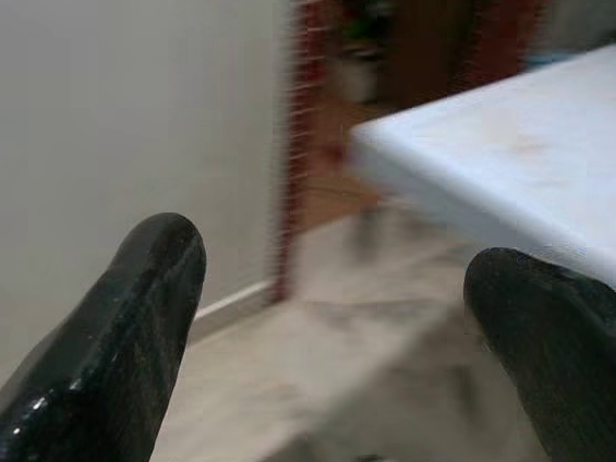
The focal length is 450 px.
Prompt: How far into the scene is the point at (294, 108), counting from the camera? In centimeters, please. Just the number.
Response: 85.9

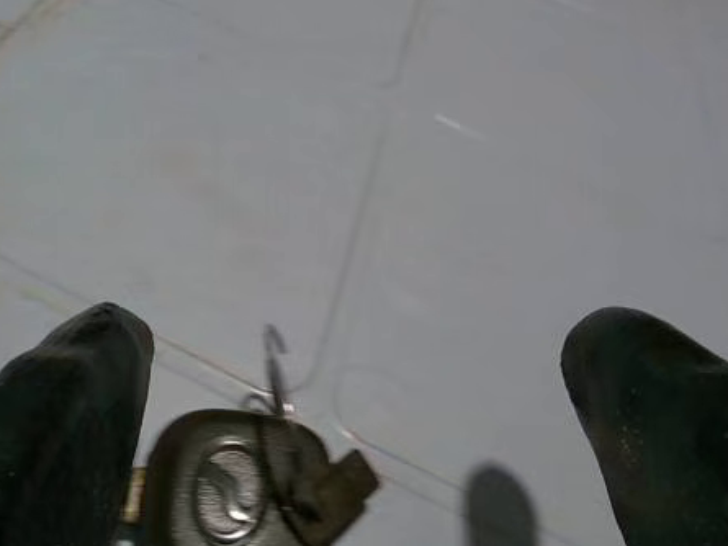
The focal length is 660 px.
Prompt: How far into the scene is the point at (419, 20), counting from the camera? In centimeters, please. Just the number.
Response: 24.5

